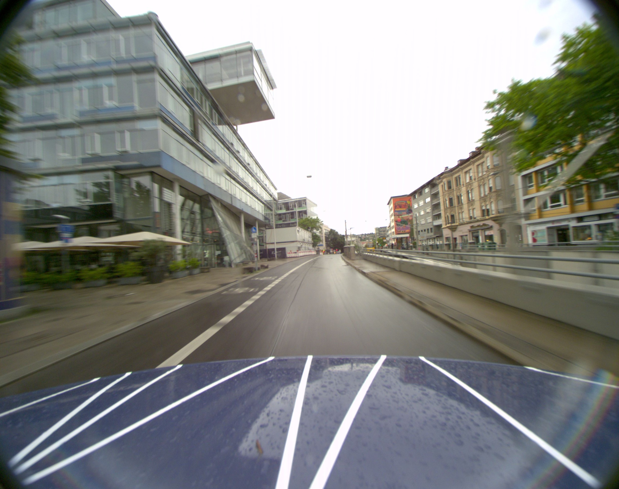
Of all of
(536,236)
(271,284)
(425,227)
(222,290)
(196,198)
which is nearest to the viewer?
(222,290)

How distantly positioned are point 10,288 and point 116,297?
10.9 ft

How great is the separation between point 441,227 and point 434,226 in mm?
1550

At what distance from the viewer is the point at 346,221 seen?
3514 centimetres

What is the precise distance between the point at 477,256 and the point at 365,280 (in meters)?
13.0

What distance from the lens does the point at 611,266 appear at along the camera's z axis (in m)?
9.13

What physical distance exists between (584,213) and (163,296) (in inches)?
1504

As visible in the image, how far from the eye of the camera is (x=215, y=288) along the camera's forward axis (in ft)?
31.4

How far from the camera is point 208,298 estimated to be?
7701 mm

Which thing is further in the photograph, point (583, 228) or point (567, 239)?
point (567, 239)

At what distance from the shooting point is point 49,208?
15873 millimetres

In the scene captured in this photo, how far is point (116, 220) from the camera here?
1593 cm

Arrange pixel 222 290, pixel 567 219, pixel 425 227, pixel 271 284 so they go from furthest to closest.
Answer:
pixel 425 227 → pixel 567 219 → pixel 271 284 → pixel 222 290

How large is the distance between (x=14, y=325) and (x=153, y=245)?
6.39m

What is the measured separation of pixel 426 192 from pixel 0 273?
67.6 meters

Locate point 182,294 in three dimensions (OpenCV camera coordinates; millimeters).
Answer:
(-5021, 1872, 8527)

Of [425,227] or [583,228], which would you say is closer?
[583,228]

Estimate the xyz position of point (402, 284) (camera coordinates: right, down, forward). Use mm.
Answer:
(3311, 1335, 7855)

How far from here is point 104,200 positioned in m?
18.8

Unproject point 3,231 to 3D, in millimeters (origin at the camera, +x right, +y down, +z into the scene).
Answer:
(-7772, -394, 5495)

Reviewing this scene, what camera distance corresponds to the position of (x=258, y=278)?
41.2 feet

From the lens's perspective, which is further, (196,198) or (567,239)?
(567,239)

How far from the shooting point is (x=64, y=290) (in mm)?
11525
